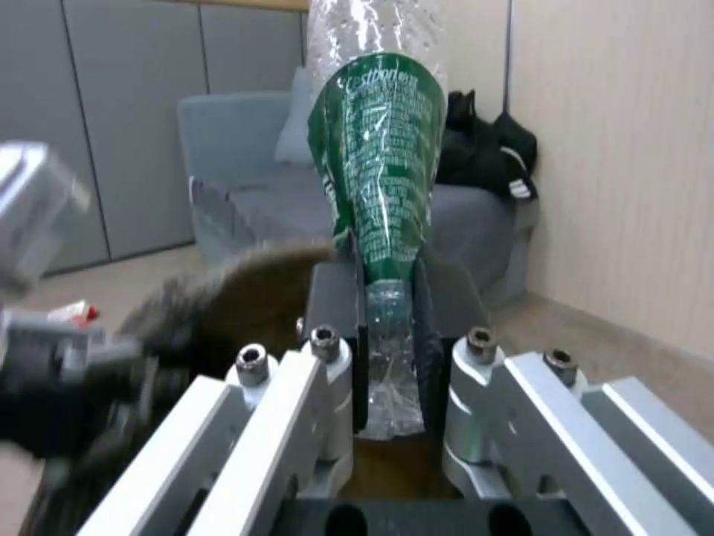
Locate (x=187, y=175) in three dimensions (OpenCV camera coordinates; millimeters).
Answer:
(-711, -293, 1513)

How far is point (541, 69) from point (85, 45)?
1.54 meters

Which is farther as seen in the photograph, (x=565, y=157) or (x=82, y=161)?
(x=82, y=161)

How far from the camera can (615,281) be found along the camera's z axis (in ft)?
3.07

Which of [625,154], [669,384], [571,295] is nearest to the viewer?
[669,384]

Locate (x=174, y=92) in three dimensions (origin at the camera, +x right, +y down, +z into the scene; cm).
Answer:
(-75.4, -54.4, 148.3)

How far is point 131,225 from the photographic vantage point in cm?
149.0

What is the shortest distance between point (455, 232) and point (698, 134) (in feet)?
1.72

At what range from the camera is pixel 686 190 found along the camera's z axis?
2.592 feet

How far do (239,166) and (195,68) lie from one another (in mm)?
347

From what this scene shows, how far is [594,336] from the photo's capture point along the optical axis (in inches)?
35.91

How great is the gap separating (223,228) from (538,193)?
92.7 centimetres

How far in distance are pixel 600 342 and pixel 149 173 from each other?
1.63 meters

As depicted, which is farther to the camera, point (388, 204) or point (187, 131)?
point (187, 131)

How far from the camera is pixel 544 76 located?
38.95 inches

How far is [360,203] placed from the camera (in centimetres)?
11.6

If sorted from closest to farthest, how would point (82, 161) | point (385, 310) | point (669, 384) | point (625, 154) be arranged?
1. point (385, 310)
2. point (669, 384)
3. point (625, 154)
4. point (82, 161)

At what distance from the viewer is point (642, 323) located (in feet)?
2.96

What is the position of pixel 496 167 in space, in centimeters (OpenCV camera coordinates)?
(36.3, -19.9, 94.4)

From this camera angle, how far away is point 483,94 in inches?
45.31

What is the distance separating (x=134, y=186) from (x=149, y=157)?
0.356ft

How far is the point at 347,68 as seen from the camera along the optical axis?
4.87 inches

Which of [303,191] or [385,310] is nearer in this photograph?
[385,310]
